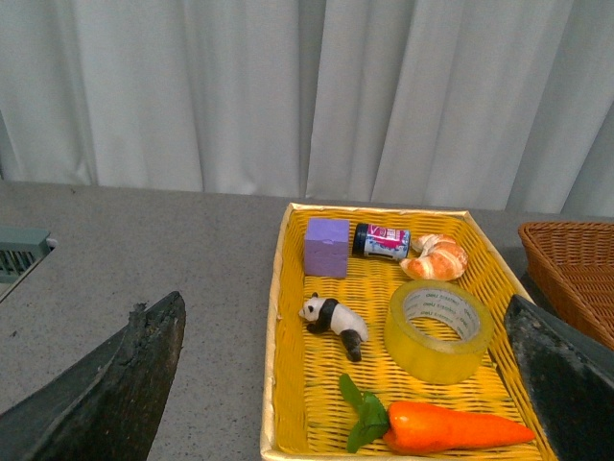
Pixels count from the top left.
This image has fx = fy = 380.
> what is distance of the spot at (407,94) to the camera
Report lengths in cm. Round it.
61 cm
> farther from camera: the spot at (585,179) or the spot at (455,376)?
the spot at (585,179)
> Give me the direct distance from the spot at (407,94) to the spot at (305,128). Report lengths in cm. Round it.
18 cm
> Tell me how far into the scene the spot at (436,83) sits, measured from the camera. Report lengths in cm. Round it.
61 cm
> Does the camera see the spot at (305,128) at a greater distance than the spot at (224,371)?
yes
